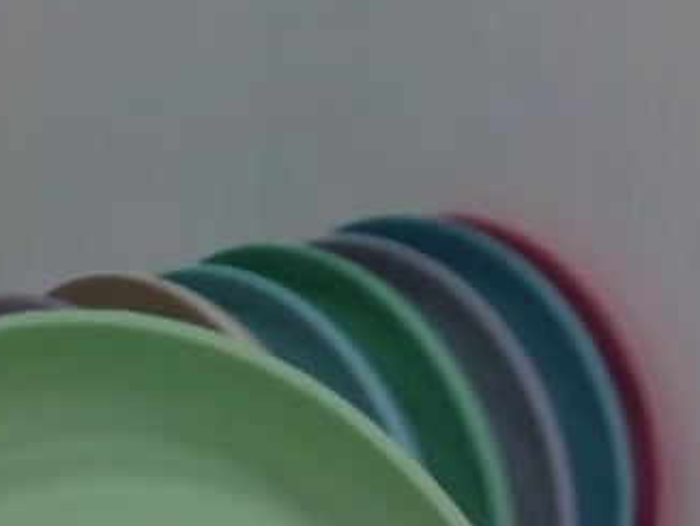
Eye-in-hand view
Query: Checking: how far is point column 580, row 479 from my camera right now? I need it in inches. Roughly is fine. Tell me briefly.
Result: 17 inches.
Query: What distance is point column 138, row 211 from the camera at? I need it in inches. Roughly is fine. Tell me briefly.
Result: Maybe 25 inches.
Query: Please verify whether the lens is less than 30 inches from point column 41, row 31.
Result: Yes
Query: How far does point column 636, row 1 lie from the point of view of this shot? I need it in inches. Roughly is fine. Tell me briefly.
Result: It's roughly 18 inches from the lens.
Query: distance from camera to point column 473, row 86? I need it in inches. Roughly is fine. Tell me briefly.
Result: Estimated at 20 inches.
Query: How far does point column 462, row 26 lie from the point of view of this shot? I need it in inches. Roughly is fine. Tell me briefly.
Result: Estimated at 19 inches.
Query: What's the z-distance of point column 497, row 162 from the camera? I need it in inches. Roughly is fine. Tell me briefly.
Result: Around 19 inches.
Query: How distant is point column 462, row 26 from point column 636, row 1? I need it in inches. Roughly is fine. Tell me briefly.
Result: About 3 inches.
